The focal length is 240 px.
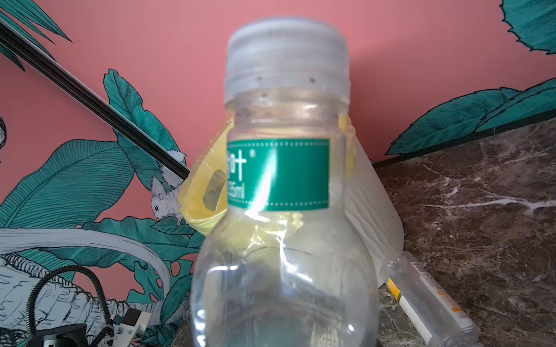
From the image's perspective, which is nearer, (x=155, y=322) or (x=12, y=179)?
(x=12, y=179)

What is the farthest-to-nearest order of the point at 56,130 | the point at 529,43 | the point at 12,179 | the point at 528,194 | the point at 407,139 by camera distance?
the point at 56,130 → the point at 12,179 → the point at 407,139 → the point at 529,43 → the point at 528,194

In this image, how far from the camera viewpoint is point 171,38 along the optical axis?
1.789ft

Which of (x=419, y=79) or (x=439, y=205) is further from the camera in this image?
(x=419, y=79)

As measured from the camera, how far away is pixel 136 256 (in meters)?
0.721

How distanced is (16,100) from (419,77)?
94.6 centimetres

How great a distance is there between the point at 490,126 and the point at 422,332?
1.277 ft

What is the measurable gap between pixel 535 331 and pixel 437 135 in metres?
0.350

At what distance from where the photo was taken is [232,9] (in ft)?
1.522

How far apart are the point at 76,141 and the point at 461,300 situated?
951mm

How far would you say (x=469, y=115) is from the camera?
453 millimetres

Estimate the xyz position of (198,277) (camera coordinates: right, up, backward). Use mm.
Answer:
(-33, -41, -97)

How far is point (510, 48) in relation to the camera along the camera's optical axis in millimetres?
370

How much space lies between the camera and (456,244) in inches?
13.79

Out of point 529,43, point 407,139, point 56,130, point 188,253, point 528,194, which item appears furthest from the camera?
point 188,253

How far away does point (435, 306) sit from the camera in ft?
0.901

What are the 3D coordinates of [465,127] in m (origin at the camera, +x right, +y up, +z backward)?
(0.369, 0.083, -0.469)

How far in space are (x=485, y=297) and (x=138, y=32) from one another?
30.65 inches

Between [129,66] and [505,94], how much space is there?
81.3 centimetres

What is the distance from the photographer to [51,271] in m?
0.579

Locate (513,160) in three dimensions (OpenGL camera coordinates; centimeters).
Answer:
(37.0, 1.9, -37.0)

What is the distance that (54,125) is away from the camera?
0.672 m

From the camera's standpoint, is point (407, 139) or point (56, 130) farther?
point (56, 130)
